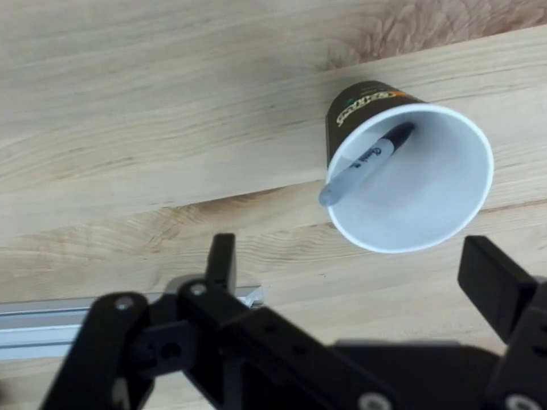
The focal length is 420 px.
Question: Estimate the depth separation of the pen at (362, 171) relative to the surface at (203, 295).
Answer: approximately 4.6 in

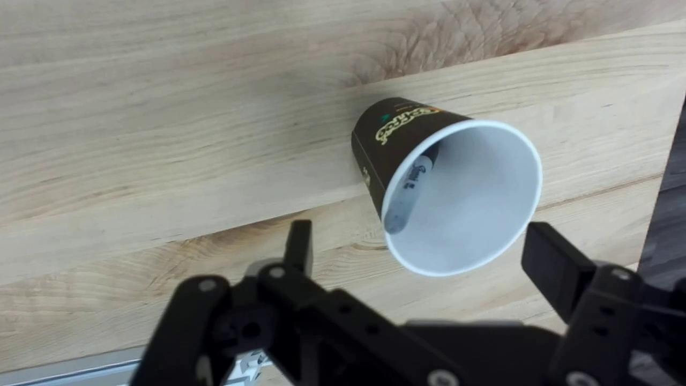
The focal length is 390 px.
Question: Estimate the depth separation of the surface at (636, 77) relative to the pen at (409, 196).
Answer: approximately 4.8 in

